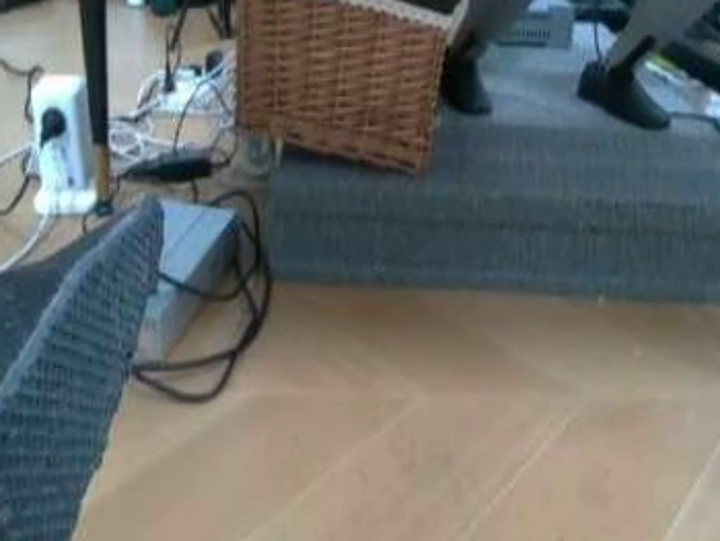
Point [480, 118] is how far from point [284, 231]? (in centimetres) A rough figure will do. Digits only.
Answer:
41
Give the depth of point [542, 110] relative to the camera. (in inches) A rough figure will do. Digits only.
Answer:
47
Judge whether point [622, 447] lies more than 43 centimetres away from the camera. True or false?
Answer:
True
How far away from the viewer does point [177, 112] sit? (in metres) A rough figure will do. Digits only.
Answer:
1.48
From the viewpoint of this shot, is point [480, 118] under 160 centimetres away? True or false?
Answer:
True
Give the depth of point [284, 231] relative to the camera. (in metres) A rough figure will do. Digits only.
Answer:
0.95
